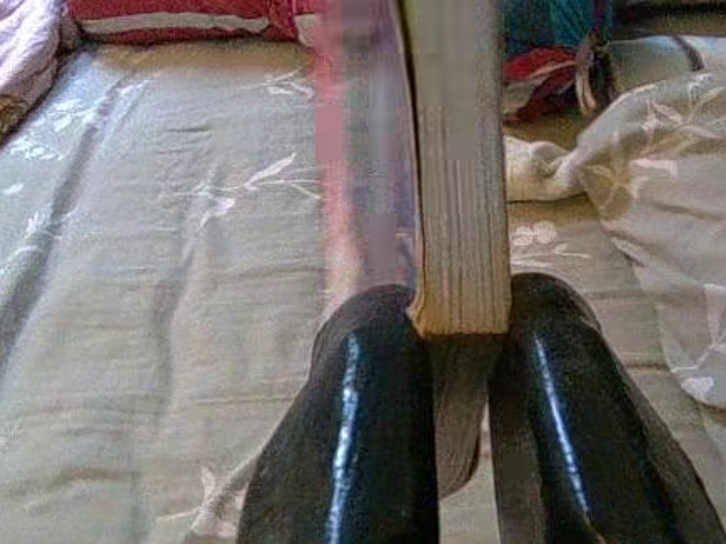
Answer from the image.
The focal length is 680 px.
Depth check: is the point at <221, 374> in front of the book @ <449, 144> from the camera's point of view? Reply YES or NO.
NO
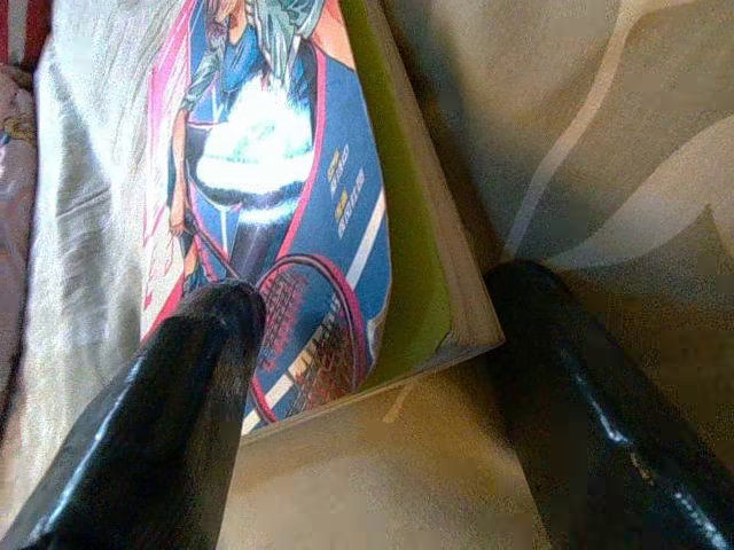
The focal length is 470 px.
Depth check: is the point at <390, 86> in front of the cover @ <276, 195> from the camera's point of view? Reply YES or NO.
YES
